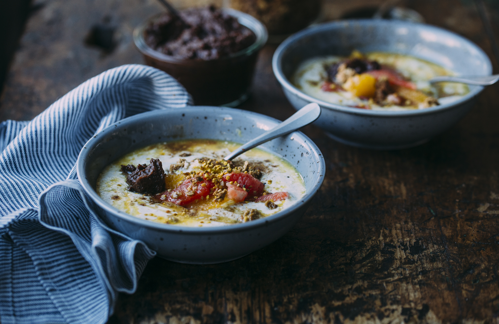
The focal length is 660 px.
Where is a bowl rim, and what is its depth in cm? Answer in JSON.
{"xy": [194, 229], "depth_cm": 39.4}
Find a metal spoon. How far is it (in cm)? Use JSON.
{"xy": [281, 128], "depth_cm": 49.3}
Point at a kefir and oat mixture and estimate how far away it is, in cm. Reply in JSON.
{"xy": [199, 184], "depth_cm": 45.1}
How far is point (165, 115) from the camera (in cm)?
51.0
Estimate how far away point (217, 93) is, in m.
0.602
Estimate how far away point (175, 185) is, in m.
0.464
